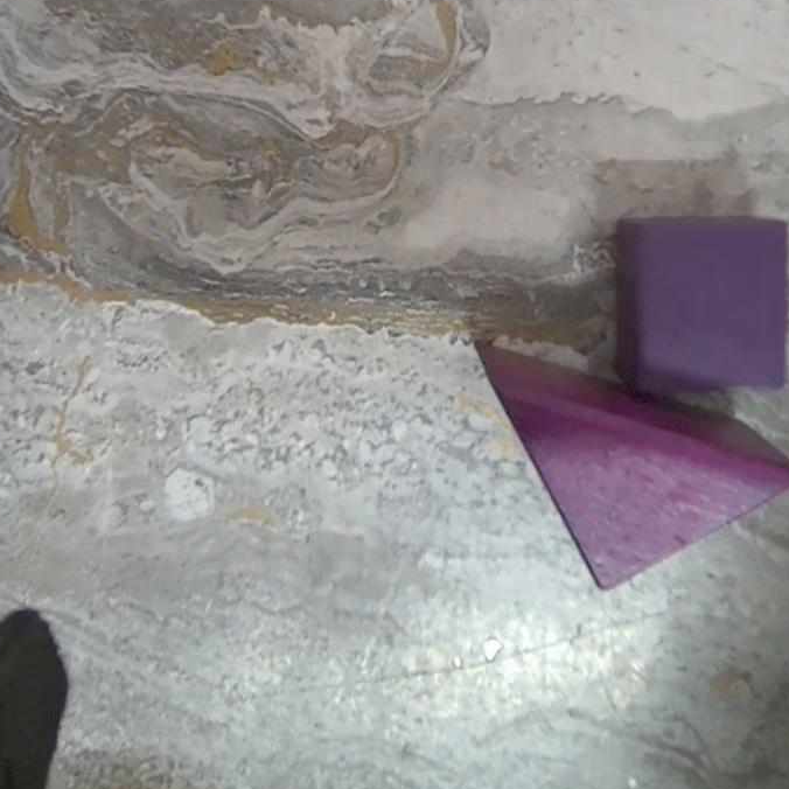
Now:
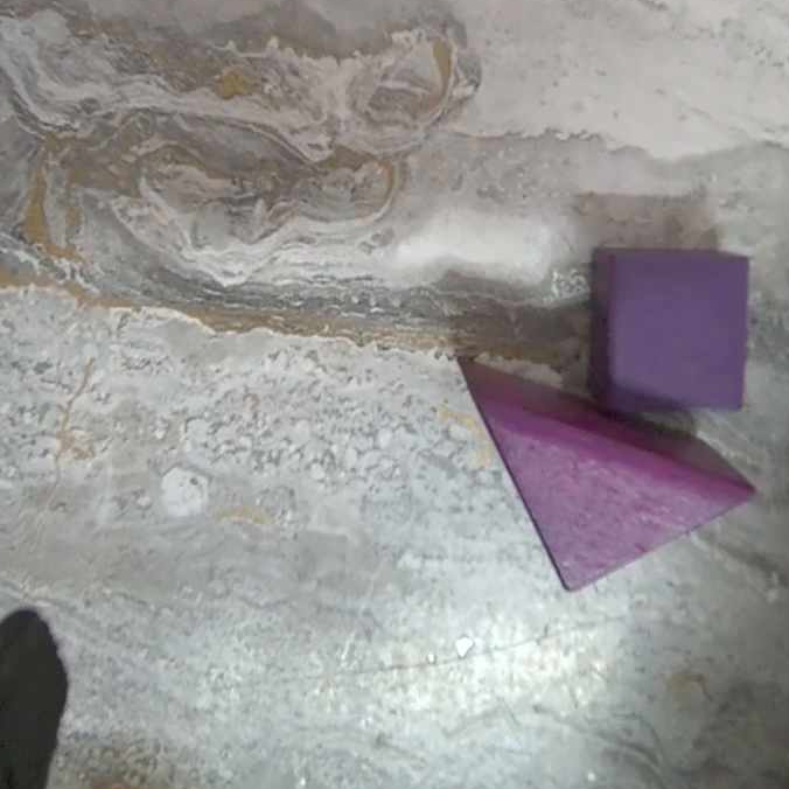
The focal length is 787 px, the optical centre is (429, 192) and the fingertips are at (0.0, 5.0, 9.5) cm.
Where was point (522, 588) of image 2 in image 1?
[552, 586]
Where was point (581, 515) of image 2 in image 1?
[614, 506]
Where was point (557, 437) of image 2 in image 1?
[584, 423]
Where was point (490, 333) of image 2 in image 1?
[509, 314]
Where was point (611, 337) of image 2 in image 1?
[638, 315]
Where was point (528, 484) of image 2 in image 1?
[554, 475]
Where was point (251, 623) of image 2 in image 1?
[265, 631]
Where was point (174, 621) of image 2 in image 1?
[184, 631]
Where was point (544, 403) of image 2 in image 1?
[569, 387]
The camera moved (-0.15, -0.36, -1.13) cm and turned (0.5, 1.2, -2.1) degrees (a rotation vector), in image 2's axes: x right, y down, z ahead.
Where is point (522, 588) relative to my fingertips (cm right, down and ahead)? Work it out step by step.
Same point in image 1: (552, 586)
Lens distortion: small
Corrected for the turn = (552, 586) rotated by (-0.5, -1.2, 2.1) degrees = (521, 597)
Parallax in y = 597 - 588 = 9 px, too small to triangulate
Depth by eye ≈ 17.4 cm
Right of the camera ≈ 2.1 cm
Down from the camera ≈ 8.2 cm
Offset = (right, down, depth) - fingertips = (2.1, 8.2, 17.4) - (0.0, 5.0, 9.5) = (2.1, 3.2, 7.9) cm
Would closing now pinch that exact spot? no
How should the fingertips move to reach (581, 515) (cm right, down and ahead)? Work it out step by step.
Same point in image 1: (614, 506)
Lens distortion: small
Corrected for the turn = (614, 506) rotated by (-0.5, -1.2, 2.1) degrees = (586, 519)
Parallax in x = 586 - 581 = 5 px, too small to triangulate
Depth by eye ≈ 14.4 cm
Right of the camera ≈ 2.8 cm
Down from the camera ≈ 5.5 cm
Offset = (right, down, depth) - fingertips = (2.8, 5.5, 14.4) - (0.0, 5.0, 9.5) = (2.8, 0.5, 4.9) cm
Would closing now pinch that exact spot? no
